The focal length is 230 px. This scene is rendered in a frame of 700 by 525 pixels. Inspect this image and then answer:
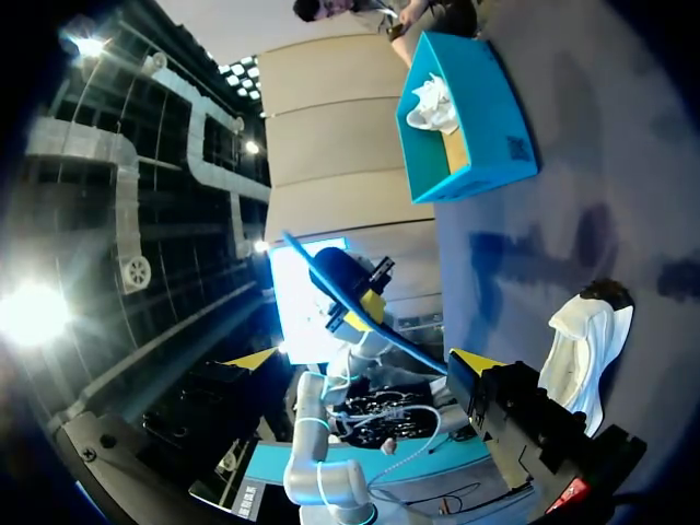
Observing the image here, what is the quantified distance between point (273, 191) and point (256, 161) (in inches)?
135.43

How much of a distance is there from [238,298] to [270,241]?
352.9 centimetres

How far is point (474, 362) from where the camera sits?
0.094 metres

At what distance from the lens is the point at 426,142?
606 mm

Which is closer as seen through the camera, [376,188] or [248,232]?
[376,188]

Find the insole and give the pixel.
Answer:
(350, 300)

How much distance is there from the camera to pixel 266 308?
5.229 meters

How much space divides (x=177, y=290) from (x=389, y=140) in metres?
3.964

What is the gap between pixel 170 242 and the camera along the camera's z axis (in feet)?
9.399

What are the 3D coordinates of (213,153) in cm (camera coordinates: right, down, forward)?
(-323.9, -245.9, 366.3)

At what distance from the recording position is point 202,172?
11.204 feet

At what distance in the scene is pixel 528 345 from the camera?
363mm

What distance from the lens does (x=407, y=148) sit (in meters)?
0.607

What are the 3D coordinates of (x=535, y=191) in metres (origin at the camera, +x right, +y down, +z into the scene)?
(0.289, -0.132, 0.298)

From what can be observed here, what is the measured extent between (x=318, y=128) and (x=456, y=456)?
12.306 feet

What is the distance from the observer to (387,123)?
199.6 cm

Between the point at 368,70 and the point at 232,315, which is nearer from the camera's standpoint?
the point at 368,70

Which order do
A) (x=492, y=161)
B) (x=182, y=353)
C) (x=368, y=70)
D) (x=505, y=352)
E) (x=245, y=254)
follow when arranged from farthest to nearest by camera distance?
(x=245, y=254) > (x=182, y=353) > (x=368, y=70) > (x=505, y=352) > (x=492, y=161)
